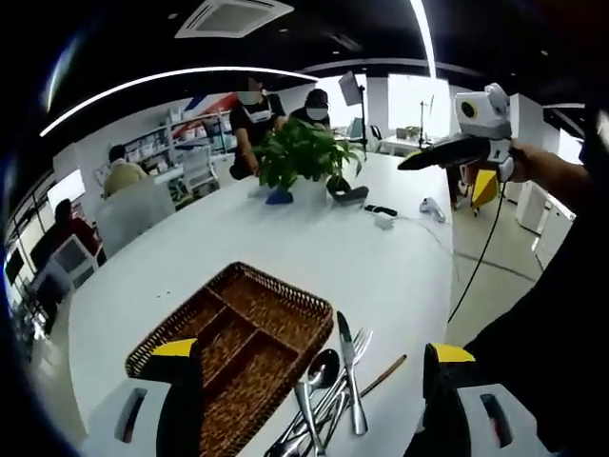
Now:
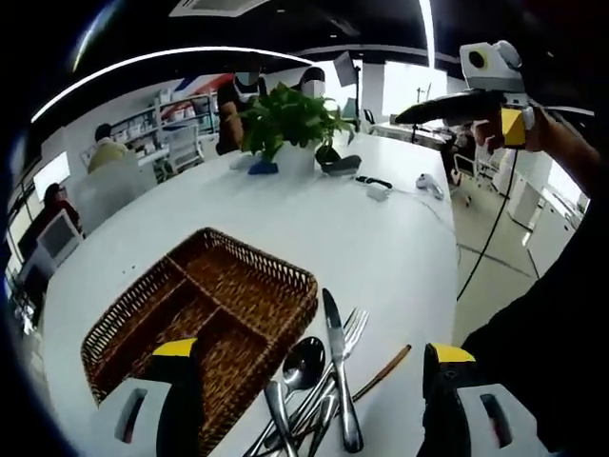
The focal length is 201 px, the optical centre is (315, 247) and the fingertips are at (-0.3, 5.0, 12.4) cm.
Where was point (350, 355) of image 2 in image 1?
[358, 363]
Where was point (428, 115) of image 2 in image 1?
[426, 162]
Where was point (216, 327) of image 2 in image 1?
[254, 344]
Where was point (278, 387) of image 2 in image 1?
[304, 386]
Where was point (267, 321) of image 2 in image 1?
[295, 338]
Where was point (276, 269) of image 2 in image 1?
[300, 298]
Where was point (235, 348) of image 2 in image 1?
[270, 359]
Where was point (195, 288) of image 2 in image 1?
[235, 314]
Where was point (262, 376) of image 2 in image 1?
[293, 379]
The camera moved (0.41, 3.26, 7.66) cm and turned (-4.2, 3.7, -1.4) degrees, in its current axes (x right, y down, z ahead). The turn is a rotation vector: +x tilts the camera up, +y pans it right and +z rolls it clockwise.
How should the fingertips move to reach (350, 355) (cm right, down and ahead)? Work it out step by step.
Match in image 1: (358, 363)
Lens distortion: too large to triangulate
Depth ≈ 21.8 cm
Right of the camera ≈ 4.2 cm
Down from the camera ≈ 13.3 cm
Offset = (right, down, depth) - fingertips = (4.2, 13.3, 21.8) - (-0.3, 5.0, 12.4) = (4.5, 8.3, 9.4) cm
Would closing now pinch that exact spot? no
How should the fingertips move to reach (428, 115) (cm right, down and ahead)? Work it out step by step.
Match in image 1: (426, 162)
Lens distortion: too large to triangulate
Depth ≈ 18.2 cm
Right of the camera ≈ 14.1 cm
Down from the camera ≈ -16.5 cm
Offset = (right, down, depth) - fingertips = (14.1, -16.5, 18.2) - (-0.3, 5.0, 12.4) = (14.4, -21.5, 5.8) cm
Would closing now pinch that exact spot? no
